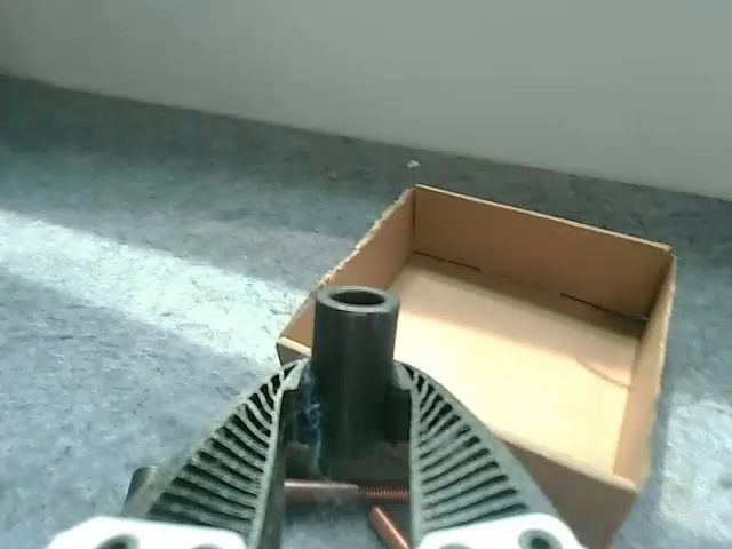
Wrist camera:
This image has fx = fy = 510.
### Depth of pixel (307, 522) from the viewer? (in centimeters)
Approximately 22.4 cm

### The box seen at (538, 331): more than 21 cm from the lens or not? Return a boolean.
True

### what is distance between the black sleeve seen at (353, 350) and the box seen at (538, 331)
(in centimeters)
Approximately 21.7 cm

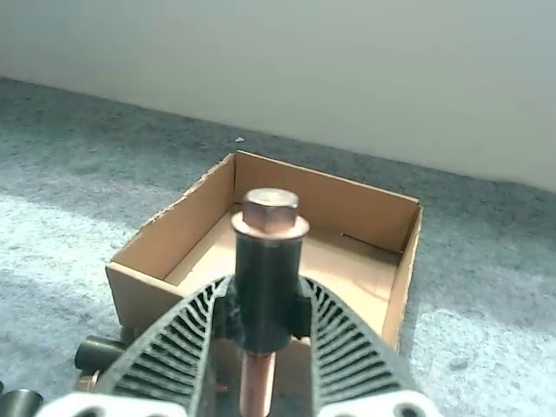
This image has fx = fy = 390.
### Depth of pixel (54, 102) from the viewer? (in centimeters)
Approximately 49.1 cm

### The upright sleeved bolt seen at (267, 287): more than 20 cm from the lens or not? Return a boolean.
False

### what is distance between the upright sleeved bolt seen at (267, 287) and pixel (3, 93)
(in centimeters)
Approximately 55.3 cm

